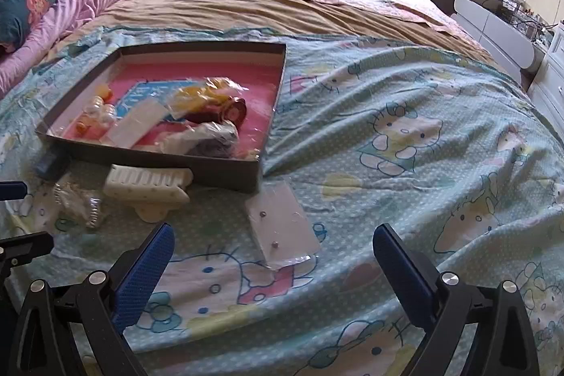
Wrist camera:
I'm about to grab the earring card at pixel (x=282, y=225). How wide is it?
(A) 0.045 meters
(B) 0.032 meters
A
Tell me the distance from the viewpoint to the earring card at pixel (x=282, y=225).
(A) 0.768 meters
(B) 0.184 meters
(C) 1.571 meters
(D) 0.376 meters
B
